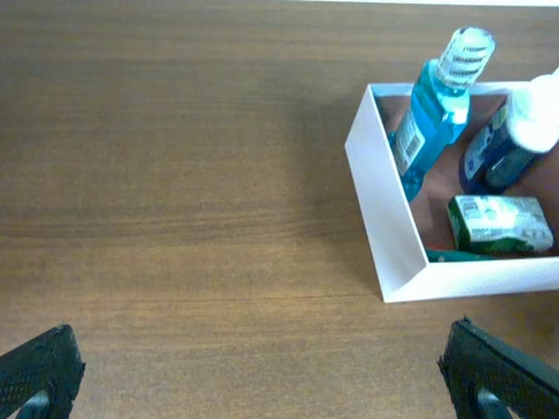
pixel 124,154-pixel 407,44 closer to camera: Pixel 124,154
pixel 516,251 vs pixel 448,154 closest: Pixel 516,251
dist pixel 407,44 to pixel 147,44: 15 inches
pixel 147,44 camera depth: 20 inches
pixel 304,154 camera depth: 17 inches
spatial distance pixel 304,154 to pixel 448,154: 7 inches
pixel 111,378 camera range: 12 inches
